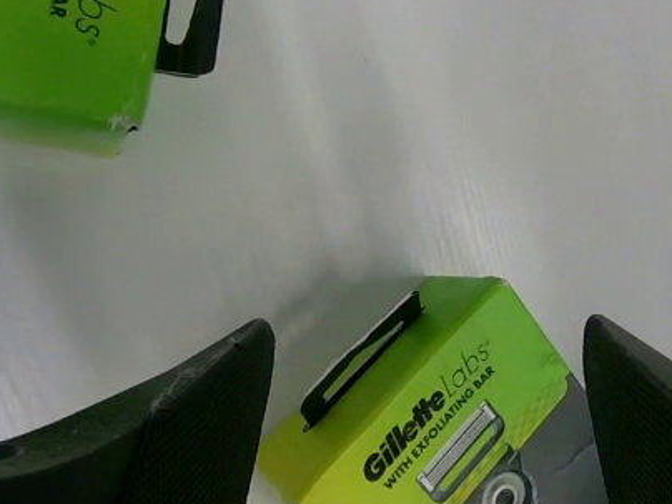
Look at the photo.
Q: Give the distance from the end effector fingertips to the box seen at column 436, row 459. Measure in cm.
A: approximately 7.2cm
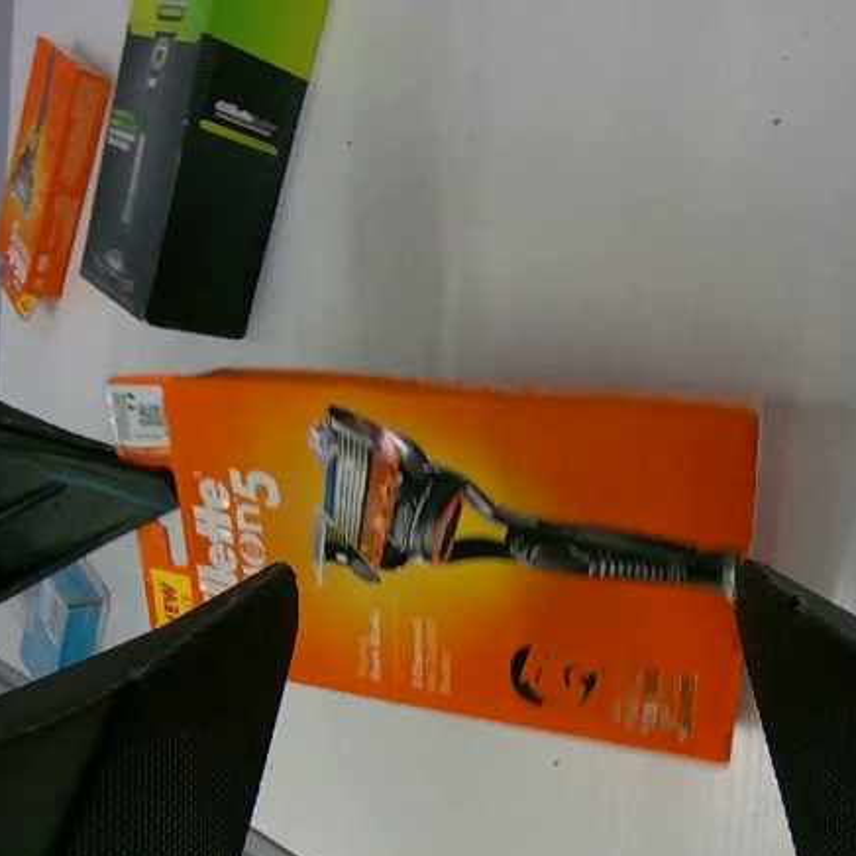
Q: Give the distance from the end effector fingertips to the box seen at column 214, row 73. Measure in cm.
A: approximately 32.2cm
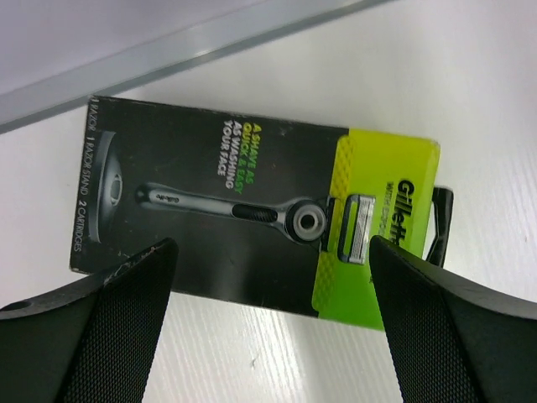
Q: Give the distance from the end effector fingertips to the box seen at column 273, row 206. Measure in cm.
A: approximately 2.3cm
